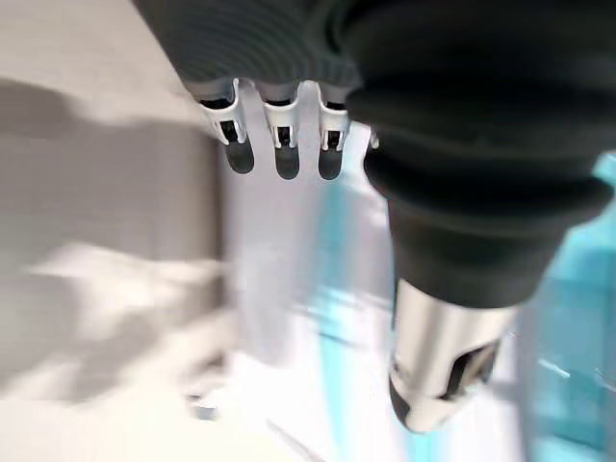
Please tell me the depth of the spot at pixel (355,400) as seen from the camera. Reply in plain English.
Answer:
I'd estimate 36.2 cm.
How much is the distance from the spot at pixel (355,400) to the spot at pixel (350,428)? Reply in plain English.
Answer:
Around 4.1 cm, point to point.
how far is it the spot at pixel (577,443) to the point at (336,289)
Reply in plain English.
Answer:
approx 24.5 cm
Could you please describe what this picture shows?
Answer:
A black and silver robotic hand with its fingers pointing downward is seen up close against a very blurry background of beige, grey, white and turquoise areas.
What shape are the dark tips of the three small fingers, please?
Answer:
The dark fingertips are elongated with rounded ends.
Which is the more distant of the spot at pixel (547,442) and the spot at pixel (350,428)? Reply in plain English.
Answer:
The spot at pixel (350,428) lies farther out.
